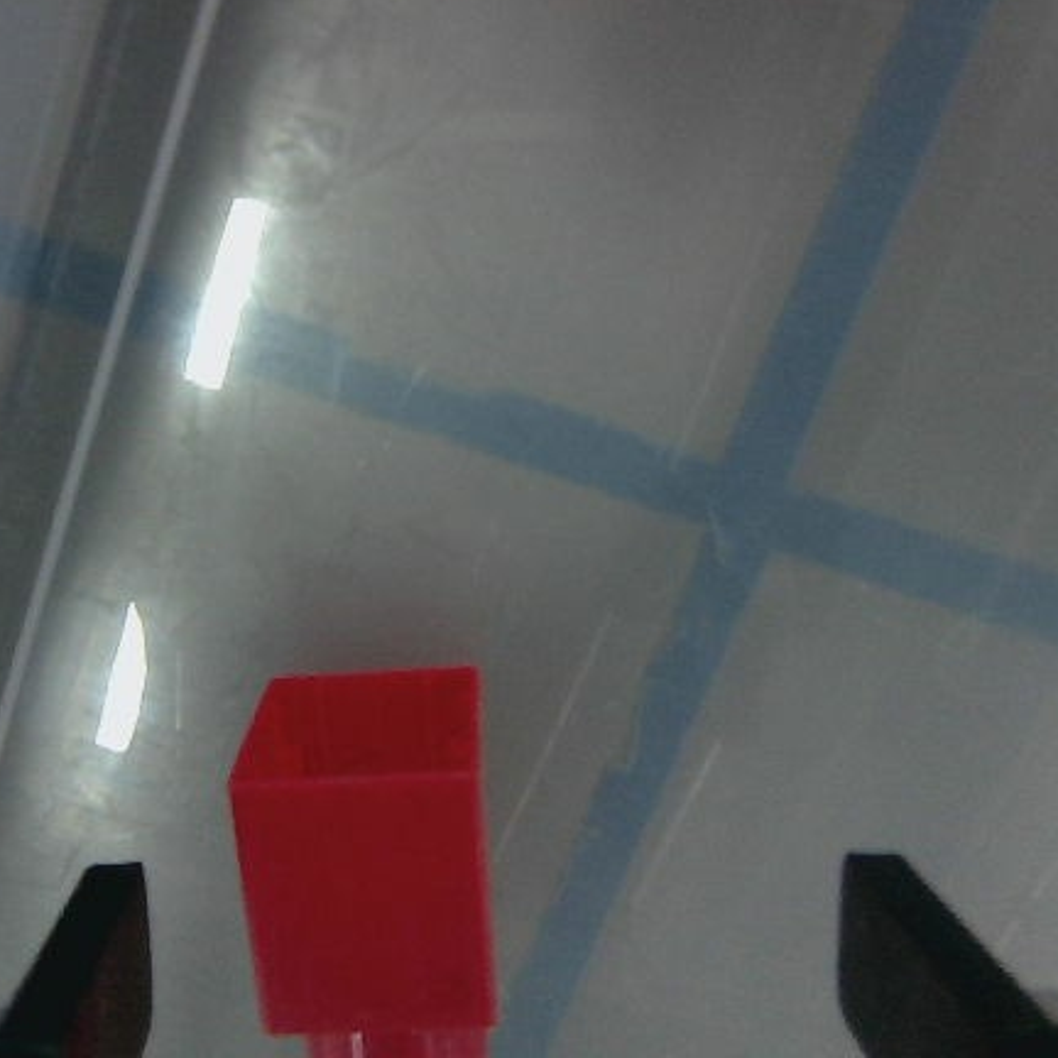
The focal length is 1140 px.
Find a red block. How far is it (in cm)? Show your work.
Position in the image: (356, 799)
Edge pixels: (242, 873), (487, 861)
Size in pixels = √((487 - 242)² + (873 - 861)²) = 245 px
Physical size ≈ 3.0 cm
Distance = focal length × physical size / size in pixels = 1140 × 3.0 / 245 = 14.0 cm
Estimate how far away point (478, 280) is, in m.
0.155
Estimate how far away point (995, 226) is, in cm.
15.0
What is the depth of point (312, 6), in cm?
14.7
